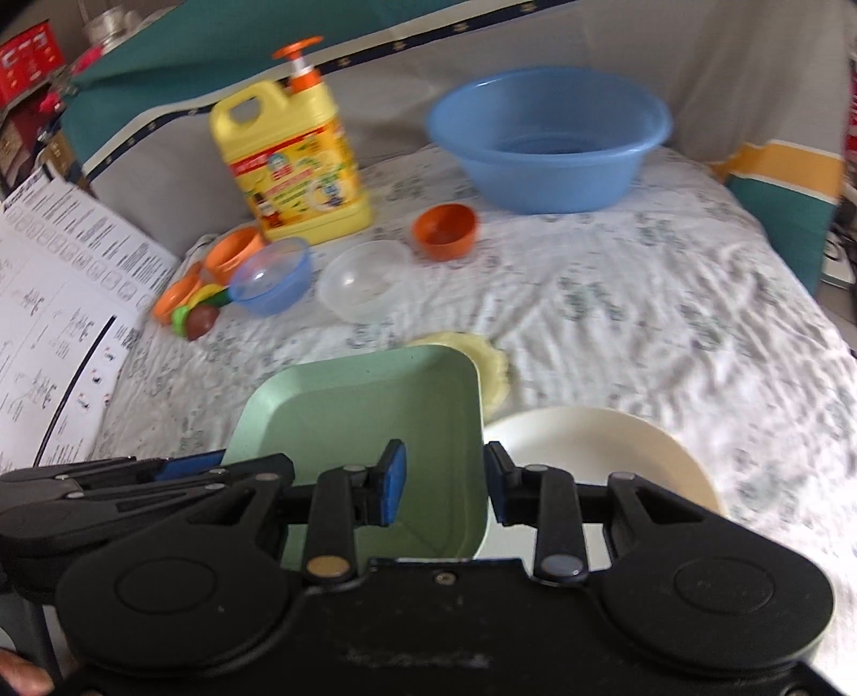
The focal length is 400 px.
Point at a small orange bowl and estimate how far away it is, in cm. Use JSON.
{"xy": [444, 231], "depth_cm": 40.5}
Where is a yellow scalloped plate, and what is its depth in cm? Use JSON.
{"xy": [492, 365], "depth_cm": 29.4}
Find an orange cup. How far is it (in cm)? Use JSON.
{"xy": [245, 237], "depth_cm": 51.6}
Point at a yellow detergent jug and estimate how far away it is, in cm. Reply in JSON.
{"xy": [290, 158], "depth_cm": 39.4}
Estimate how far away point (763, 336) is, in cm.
24.6
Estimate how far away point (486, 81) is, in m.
0.445
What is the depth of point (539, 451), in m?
0.239
